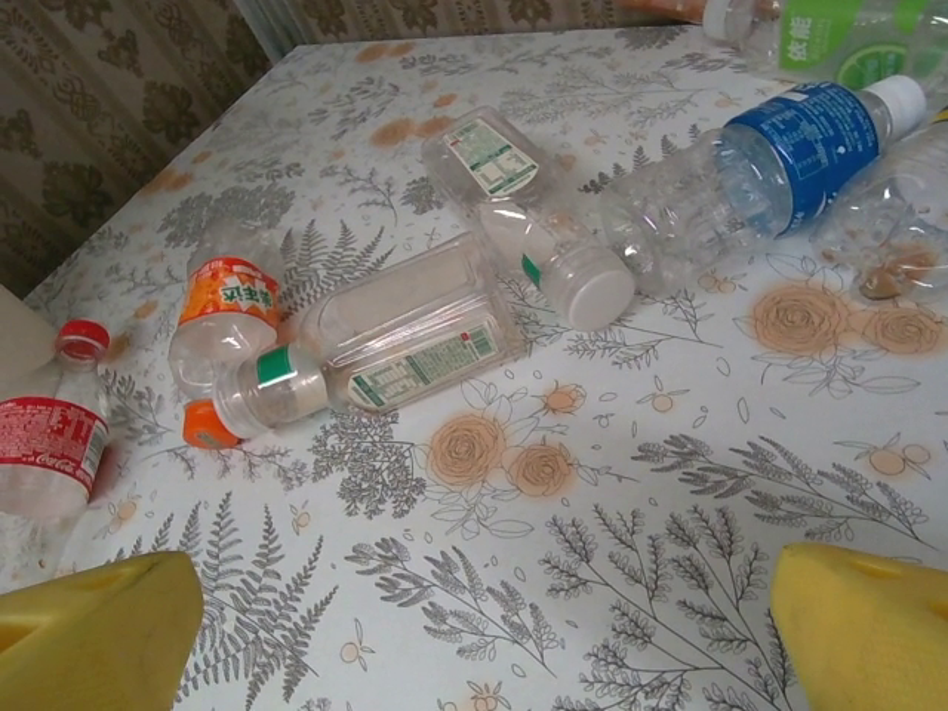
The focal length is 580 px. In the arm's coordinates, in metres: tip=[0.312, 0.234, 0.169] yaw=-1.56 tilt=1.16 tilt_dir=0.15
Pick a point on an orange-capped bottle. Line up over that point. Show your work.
Orange-capped bottle: pixel (224, 308)
Spot straight below the gripper: below the picture
Gap right in the picture ≈ -0.189 m
Gap up in the picture ≈ 0.210 m
Picture right, in the arm's axes = (cos(yaw), sin(yaw)) = (cos(-1.56), sin(-1.56)) = (0.011, -1.000)
Picture up, in the arm's axes = (-sin(yaw), cos(yaw)) = (1.000, 0.011)
Move = gap right * picture right + gap up * picture up = -0.189 * (0.011, -1.000) + 0.210 * (1.000, 0.011) = (0.208, 0.191) m
New position = tip + move = (0.312, 0.234) + (0.208, 0.191) = (0.520, 0.425) m
Distance to move = sqrt(0.208^2 + 0.191^2) = 0.282 m
Lined up before the move (within 0.02 m)? 0.282 >= 0.02, so no
